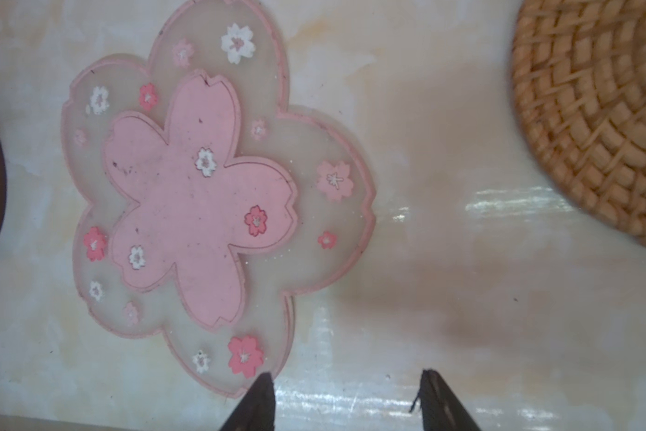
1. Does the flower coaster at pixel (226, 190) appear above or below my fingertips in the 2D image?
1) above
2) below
1
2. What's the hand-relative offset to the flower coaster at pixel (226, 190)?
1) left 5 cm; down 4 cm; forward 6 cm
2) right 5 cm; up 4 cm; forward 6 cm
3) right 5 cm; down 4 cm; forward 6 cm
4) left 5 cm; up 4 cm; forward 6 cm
4
